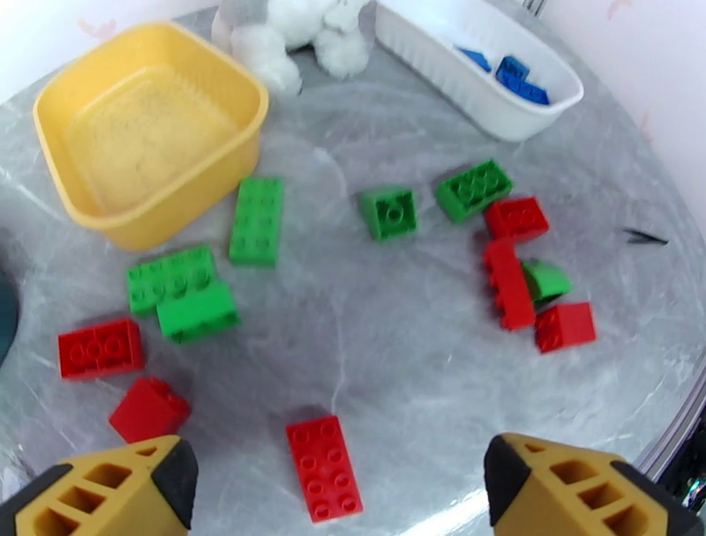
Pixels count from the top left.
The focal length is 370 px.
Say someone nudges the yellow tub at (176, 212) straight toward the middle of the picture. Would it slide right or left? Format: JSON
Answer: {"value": "right"}
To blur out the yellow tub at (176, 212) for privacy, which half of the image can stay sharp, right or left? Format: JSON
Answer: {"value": "right"}
